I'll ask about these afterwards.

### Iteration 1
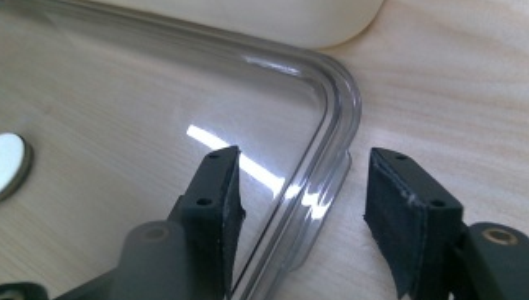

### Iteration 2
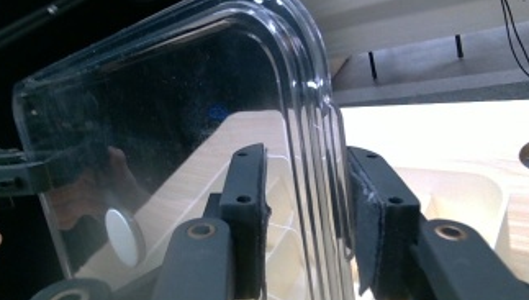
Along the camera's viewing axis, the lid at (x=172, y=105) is 198 mm out.
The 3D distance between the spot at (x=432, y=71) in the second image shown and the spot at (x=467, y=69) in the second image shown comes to 156 mm.
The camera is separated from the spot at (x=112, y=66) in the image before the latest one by 185 mm.
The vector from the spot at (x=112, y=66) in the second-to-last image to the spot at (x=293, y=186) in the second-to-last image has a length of 121 mm.
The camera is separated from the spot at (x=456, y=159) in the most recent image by 361 mm.
